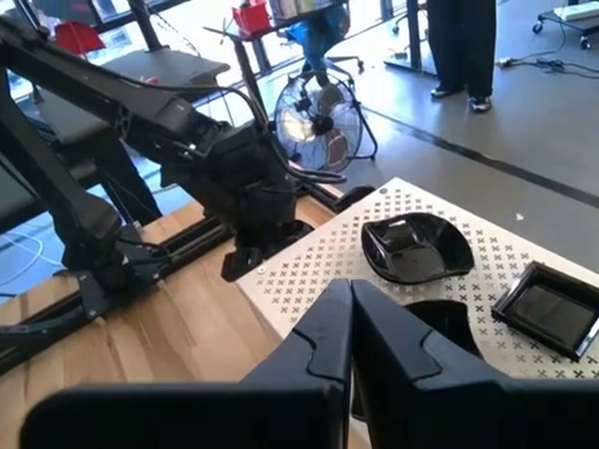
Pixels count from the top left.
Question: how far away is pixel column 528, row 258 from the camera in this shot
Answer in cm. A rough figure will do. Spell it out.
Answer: Thirty-five centimetres

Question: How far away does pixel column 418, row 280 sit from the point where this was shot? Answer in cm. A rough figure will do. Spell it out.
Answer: Thirty-four centimetres

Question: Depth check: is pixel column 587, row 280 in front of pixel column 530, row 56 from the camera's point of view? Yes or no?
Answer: Yes

